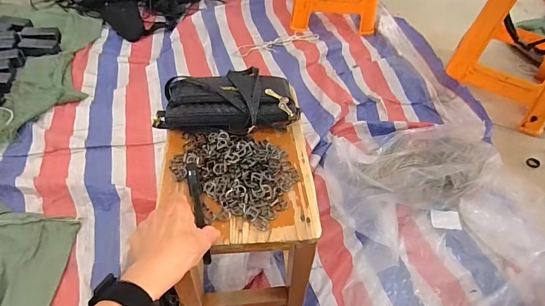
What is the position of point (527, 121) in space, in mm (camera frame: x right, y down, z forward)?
(843, -105, 1164)

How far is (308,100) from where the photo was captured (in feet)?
4.051

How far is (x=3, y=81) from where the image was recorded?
3.842 ft

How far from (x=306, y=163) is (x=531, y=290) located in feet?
2.161

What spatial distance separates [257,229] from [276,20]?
4.279 feet

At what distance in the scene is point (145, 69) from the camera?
1293 mm

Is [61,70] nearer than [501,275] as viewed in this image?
No

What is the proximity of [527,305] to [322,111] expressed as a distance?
73.6cm

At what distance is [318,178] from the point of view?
962 mm

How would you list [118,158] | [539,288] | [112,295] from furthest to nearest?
1. [118,158]
2. [539,288]
3. [112,295]

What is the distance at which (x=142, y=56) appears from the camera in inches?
53.52

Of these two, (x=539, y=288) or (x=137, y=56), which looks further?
(x=137, y=56)

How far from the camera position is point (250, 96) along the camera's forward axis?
0.565 meters

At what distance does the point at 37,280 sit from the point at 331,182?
0.725 meters

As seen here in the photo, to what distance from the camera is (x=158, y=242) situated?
355 millimetres

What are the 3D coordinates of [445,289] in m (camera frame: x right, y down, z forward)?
(0.402, 0.319, 0.820)

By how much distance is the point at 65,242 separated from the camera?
2.769 ft

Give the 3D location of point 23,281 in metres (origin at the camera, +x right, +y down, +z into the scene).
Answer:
(-0.547, 0.282, 0.774)

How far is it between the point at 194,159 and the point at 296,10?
120.8 centimetres

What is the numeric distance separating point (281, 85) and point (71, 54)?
106.3 cm

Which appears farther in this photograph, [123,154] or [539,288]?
[123,154]

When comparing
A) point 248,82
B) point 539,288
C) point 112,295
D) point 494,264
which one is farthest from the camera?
point 494,264

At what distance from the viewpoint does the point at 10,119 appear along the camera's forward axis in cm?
107.2
